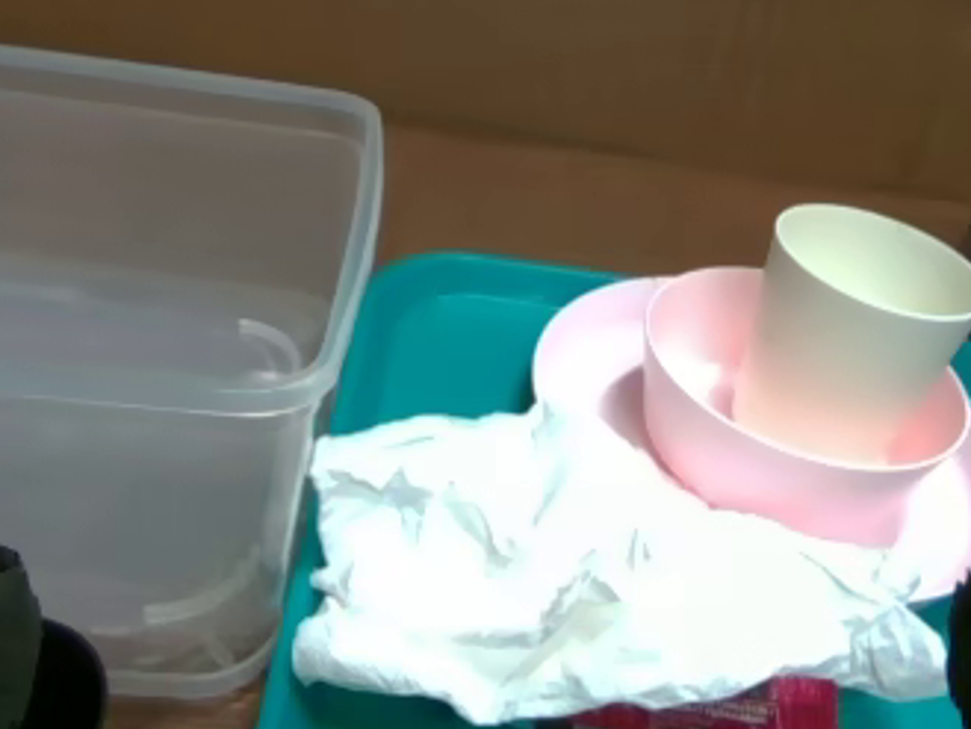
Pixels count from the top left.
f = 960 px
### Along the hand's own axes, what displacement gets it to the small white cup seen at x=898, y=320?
right: 0.130 m, down: 0.081 m, forward: 0.201 m

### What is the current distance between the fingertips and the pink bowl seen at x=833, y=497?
about 0.253 m

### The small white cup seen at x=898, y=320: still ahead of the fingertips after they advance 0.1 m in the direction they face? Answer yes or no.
yes

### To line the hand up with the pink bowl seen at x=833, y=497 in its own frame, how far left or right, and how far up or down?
right: 0.111 m, down: 0.137 m

